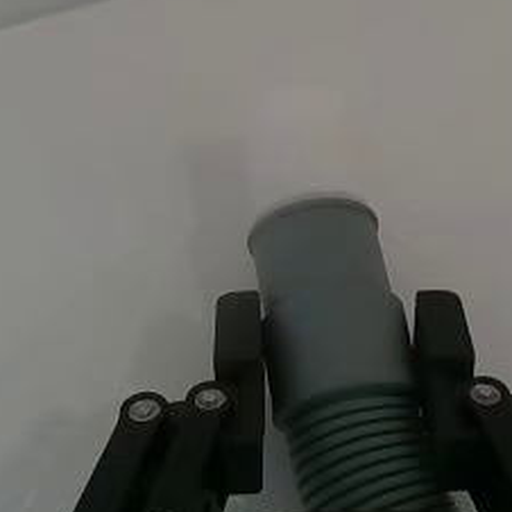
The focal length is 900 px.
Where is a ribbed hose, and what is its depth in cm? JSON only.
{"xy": [359, 454], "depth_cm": 15.0}
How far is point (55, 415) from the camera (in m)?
0.20
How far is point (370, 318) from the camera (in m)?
0.16
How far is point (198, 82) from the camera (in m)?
0.25
